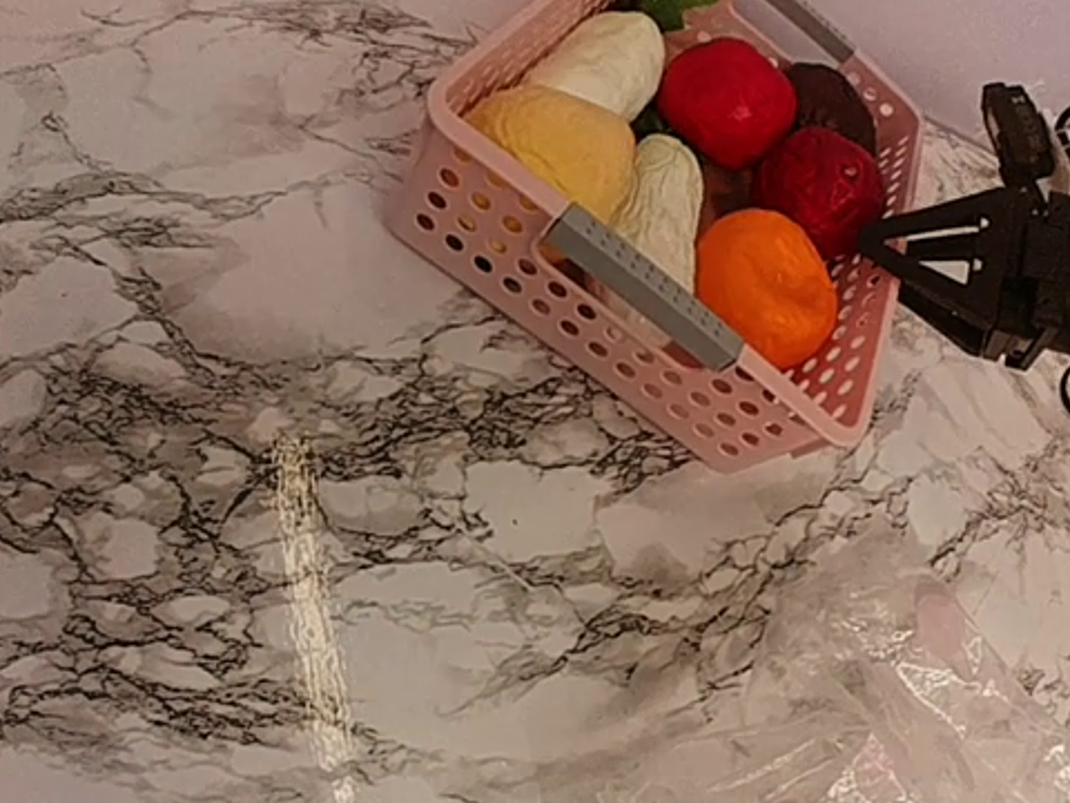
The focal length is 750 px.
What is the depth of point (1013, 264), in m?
0.29
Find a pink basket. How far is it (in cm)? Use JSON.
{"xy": [471, 210], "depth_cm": 26.3}
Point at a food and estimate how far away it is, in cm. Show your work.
Pixel: (765, 279)
Edge pixels: (711, 229), (831, 335)
Size in pixels = √((831 − 711)² + (335 − 229)²) = 160 px
True size ≈ 7.4 cm
Distance from the camera = focal length × true size / size in pixels = 750 × 7.4 / 160 = 34.7 cm
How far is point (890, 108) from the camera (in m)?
0.42
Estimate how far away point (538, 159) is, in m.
0.26
